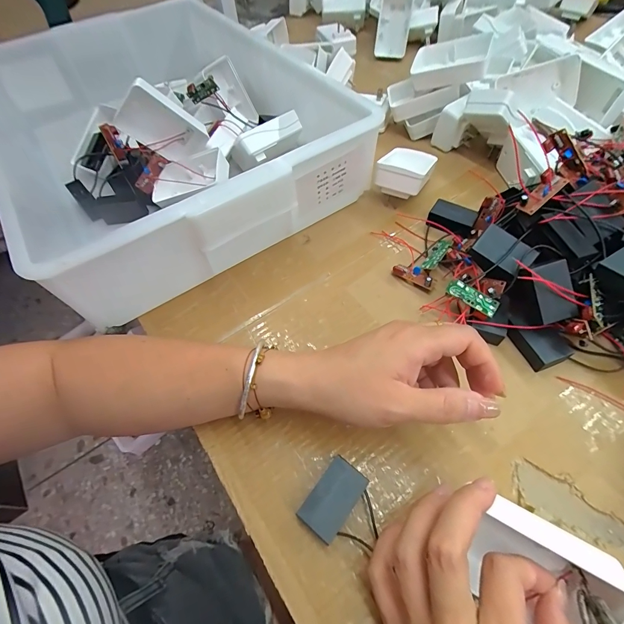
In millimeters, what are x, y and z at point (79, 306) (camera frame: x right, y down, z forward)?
(-196, -5, 281)

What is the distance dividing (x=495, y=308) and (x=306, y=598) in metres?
0.254

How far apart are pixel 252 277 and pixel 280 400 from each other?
0.166 metres

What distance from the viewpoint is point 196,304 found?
0.336 m

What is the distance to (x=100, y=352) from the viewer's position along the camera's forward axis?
0.262 metres

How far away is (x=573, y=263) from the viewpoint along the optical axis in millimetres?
275

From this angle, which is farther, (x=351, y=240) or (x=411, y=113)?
(x=411, y=113)

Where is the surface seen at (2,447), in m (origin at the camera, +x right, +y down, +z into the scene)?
(-0.215, 0.094, 0.232)

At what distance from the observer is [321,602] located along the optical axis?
0.208 metres

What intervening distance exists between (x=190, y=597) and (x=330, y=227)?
409 millimetres

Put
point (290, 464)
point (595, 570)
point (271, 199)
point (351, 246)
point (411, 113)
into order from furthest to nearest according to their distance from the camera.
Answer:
point (411, 113), point (351, 246), point (271, 199), point (290, 464), point (595, 570)

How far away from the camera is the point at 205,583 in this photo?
1.151ft

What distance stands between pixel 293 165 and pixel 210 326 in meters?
0.166

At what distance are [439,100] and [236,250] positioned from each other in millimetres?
346

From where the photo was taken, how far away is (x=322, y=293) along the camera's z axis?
338 millimetres

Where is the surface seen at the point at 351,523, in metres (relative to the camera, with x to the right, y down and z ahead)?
(0.027, 0.144, 0.227)

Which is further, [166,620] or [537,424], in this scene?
[166,620]

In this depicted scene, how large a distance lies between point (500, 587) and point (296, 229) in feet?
1.080

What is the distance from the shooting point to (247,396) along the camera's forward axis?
0.223 metres

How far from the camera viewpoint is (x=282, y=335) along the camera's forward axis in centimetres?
31.3

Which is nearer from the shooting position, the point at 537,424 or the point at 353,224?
the point at 537,424

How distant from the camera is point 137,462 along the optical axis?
1010 mm

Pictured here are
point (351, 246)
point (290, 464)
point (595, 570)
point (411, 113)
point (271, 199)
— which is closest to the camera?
point (595, 570)
